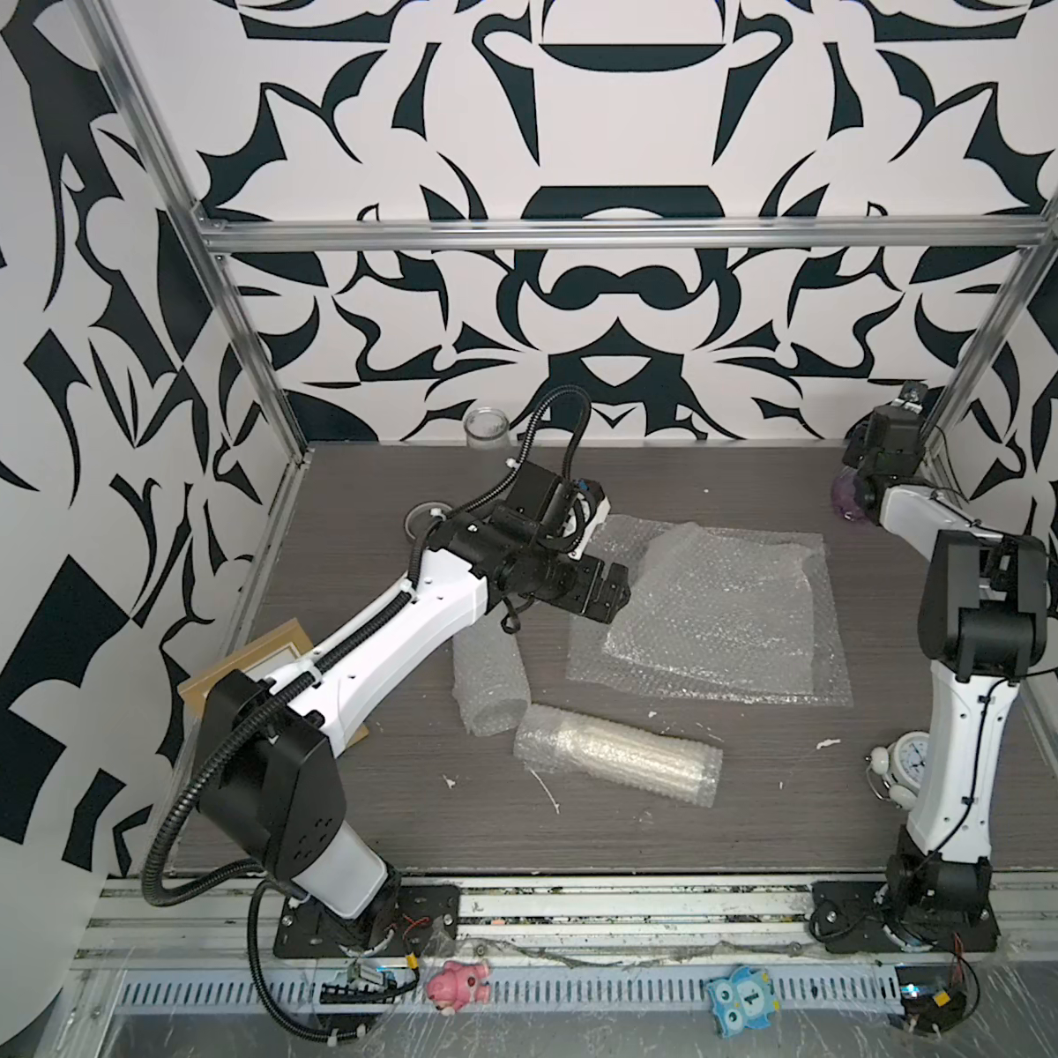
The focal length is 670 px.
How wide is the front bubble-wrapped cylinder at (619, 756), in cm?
8.0
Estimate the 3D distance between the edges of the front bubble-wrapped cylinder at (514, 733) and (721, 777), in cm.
25.7
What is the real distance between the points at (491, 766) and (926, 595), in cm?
56.3
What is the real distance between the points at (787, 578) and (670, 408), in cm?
39.0
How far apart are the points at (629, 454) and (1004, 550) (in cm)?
66.9
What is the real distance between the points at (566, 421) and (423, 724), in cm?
59.4
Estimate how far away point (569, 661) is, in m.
0.940
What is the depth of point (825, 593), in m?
1.003
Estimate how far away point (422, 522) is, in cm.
111.1
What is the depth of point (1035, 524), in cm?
99.5
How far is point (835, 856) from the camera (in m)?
0.804
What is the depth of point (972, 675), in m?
0.627
